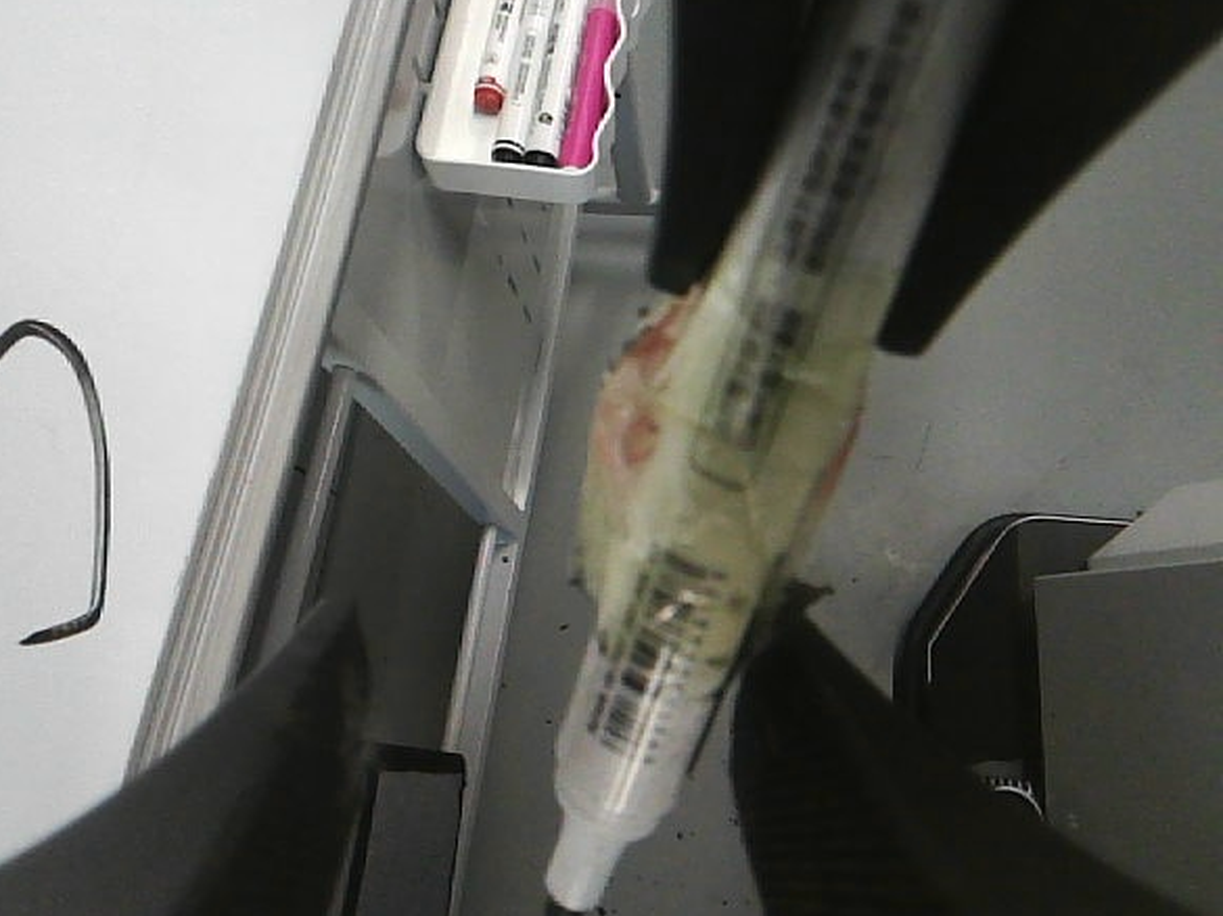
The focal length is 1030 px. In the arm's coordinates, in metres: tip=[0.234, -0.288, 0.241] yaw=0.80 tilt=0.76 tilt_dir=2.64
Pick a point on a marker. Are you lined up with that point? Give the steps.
Marker: pixel (724, 446)
Spot straight below the gripper: (551, 673)
Error right in the picture ≈ 0.021 m
Error up in the picture ≈ 0.016 m
Picture right, in the arm's axes = (cos(yaw), sin(yaw)) = (cos(0.80), sin(0.80)) = (0.697, 0.717)
Picture up, in the arm's axes = (-sin(yaw), cos(yaw)) = (-0.717, 0.697)
Move = error right · picture right + error up · picture up = 0.021 · (0.697, 0.717) + 0.016 · (-0.717, 0.697) = (0.003, 0.026) m
Target = tip + move = (0.234, -0.288) + (0.003, 0.026) = (0.237, -0.262) m
Length of the move = √(0.003² + 0.026²) = 0.026 m
Lined up (within 0.02 m)? 0.026 ≥ 0.02, so no
